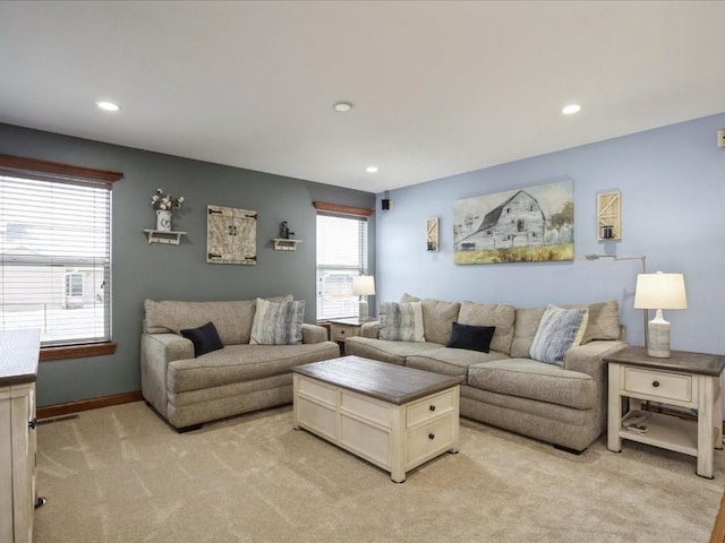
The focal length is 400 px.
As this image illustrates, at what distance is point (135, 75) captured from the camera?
2.45 metres

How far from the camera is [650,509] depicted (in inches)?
81.0

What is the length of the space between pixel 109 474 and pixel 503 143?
3.97 m

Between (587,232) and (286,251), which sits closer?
(587,232)

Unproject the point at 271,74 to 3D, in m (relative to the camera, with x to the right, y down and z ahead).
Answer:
(-0.56, -1.21, 2.45)

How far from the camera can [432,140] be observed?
3.66 metres

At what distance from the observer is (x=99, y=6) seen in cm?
183

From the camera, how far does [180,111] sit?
9.81ft

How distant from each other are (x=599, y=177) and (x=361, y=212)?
3013 millimetres

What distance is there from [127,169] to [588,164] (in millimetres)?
4384

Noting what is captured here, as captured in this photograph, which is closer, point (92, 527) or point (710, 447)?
point (92, 527)

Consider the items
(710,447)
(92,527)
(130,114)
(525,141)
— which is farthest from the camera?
(525,141)

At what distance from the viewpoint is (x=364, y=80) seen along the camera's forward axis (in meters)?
2.53

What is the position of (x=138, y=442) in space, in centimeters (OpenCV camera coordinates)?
(-162, 124, 288)

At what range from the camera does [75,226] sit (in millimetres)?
3648

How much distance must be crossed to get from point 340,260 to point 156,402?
2911 millimetres

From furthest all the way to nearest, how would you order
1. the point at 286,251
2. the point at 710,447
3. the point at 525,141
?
the point at 286,251
the point at 525,141
the point at 710,447

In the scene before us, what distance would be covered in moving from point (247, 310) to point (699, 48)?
4.09 m

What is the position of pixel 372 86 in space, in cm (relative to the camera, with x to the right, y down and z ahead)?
(6, -121, 260)

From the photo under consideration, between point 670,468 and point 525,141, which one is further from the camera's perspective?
point 525,141

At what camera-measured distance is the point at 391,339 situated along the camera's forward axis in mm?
4348

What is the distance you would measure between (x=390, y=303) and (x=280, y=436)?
6.39 feet

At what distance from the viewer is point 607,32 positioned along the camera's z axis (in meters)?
2.03
